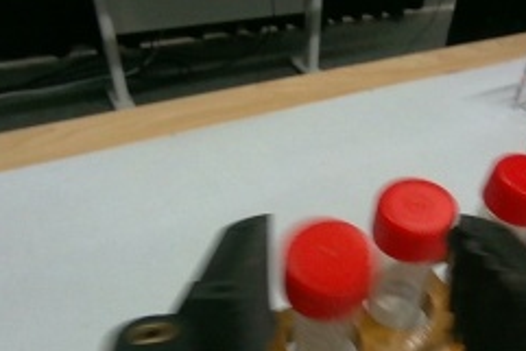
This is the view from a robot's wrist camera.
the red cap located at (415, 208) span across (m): 0.018
